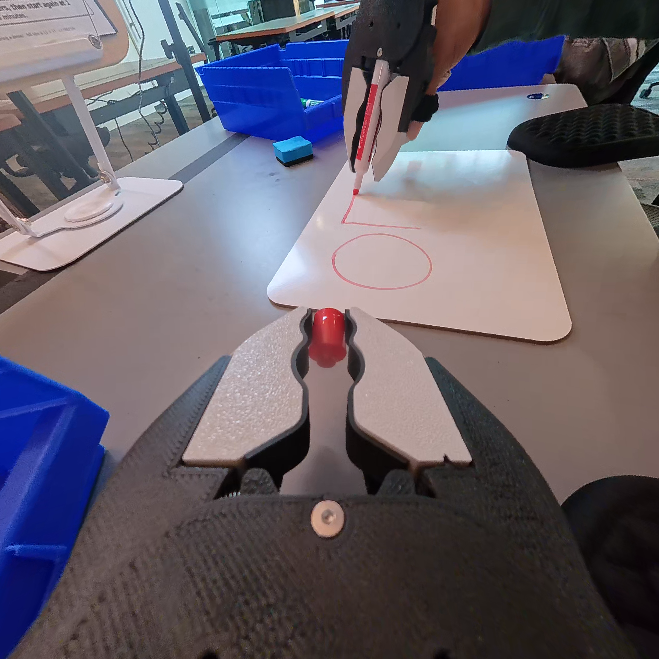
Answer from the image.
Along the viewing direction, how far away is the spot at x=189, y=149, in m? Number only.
0.547
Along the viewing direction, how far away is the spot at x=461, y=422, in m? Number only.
0.072
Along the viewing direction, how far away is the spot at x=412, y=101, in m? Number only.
0.255
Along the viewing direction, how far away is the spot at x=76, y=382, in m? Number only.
0.209
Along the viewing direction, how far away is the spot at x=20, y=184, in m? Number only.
2.424
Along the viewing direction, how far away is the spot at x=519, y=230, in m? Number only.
0.258
